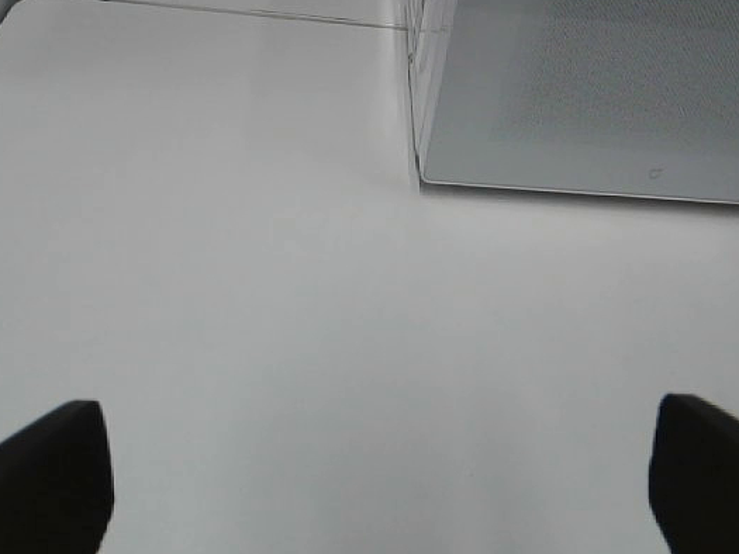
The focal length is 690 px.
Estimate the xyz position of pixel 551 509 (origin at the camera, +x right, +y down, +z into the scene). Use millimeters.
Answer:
(90, 116, 347)

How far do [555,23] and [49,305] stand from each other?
0.33m

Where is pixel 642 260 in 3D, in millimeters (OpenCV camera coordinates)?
(183, -11, 463)

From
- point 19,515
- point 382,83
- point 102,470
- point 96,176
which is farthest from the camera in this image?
point 382,83

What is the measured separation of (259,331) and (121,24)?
0.36 meters

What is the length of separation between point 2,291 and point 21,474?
36.3 centimetres

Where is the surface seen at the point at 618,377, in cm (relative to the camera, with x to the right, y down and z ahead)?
(14.1, 5.7, 39.4)

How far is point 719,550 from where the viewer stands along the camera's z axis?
0.333ft

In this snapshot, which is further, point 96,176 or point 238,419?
point 96,176

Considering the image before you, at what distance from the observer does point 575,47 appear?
0.40 m

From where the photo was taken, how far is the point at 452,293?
1.430 feet

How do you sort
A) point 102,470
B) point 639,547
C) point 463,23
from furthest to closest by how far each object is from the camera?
point 463,23, point 639,547, point 102,470

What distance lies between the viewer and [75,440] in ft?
0.35

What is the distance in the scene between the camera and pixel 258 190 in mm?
489

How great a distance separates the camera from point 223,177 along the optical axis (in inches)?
19.52

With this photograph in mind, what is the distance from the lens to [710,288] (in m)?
0.45

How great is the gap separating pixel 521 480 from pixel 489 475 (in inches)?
0.65

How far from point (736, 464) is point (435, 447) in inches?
10.89

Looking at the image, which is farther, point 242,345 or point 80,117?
point 80,117

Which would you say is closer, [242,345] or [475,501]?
[475,501]

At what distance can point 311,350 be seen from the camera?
15.75 inches

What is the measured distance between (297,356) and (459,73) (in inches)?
7.74

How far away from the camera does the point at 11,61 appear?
0.57 metres
